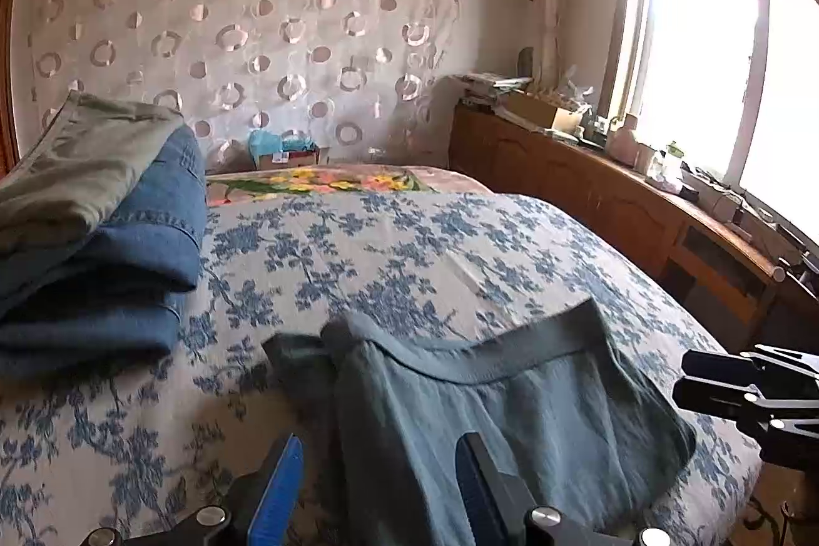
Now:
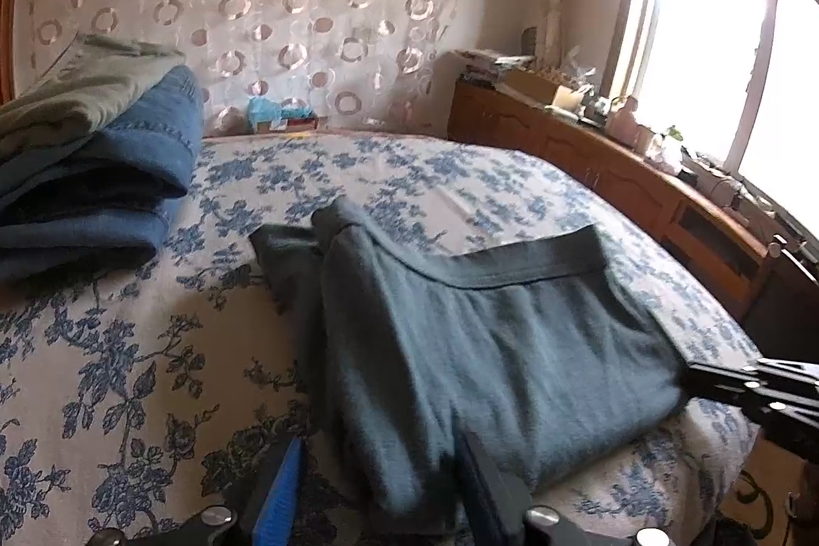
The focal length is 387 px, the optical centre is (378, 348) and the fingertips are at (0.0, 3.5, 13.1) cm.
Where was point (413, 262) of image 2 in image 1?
[425, 366]
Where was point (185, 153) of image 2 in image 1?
[190, 246]
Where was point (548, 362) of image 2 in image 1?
[554, 450]
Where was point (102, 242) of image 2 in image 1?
[115, 344]
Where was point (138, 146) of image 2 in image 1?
[141, 246]
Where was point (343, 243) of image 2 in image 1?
[356, 362]
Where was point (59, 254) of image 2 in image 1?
[73, 354]
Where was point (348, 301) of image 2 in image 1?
[363, 425]
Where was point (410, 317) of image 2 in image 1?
[424, 430]
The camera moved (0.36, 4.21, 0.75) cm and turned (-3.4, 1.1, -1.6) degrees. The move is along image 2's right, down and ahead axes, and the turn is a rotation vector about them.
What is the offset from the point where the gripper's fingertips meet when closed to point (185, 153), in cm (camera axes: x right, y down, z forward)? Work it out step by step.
Match in image 1: (190, 246)
Lens distortion: too large to triangulate
Estimated depth ≈ 19.3 cm
Right of the camera ≈ -11.8 cm
Down from the camera ≈ -11.9 cm
From the fingertips = (right, down, depth) − fingertips = (-11.8, -11.9, 19.3) − (0.0, 3.5, 13.1) = (-11.8, -15.4, 6.2) cm
Would closing now pinch that exact spot? no
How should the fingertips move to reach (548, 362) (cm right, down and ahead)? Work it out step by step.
Match in image 1: (554, 450)
Lens distortion: too large to triangulate
Estimated depth ≈ 16.7 cm
Right of the camera ≈ 7.9 cm
Down from the camera ≈ 0.6 cm
From the fingertips = (right, down, depth) − fingertips = (7.9, 0.6, 16.7) − (0.0, 3.5, 13.1) = (7.9, -2.9, 3.6) cm
Would closing now pinch that exact spot? no
